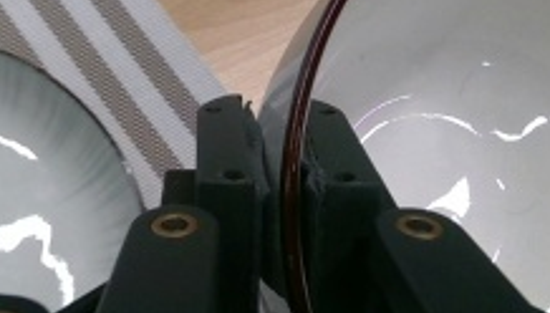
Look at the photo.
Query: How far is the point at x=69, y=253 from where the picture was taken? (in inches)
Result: In this image, the depth of the point at x=69, y=253 is roughly 8.0 in.
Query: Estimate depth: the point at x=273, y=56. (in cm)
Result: Relative to the camera, the point at x=273, y=56 sits at a depth of 25.5 cm.
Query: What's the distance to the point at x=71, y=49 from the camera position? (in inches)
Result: The camera sees the point at x=71, y=49 at a depth of 9.2 in.
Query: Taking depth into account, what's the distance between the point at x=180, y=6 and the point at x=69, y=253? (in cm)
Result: The direct distance between the point at x=180, y=6 and the point at x=69, y=253 works out to 12.3 cm.
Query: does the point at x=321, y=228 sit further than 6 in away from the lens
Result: no
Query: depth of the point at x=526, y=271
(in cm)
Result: From where the picture was taken, the point at x=526, y=271 is about 14.9 cm away.
